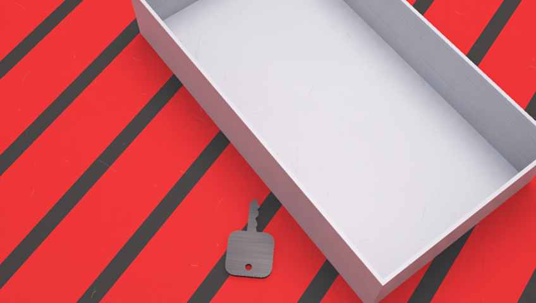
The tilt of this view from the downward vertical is 27 degrees.
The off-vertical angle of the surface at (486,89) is 0 degrees.
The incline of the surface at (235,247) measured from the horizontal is 0 degrees.
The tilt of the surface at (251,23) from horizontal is 0 degrees.
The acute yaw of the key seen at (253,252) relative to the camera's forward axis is 5 degrees.
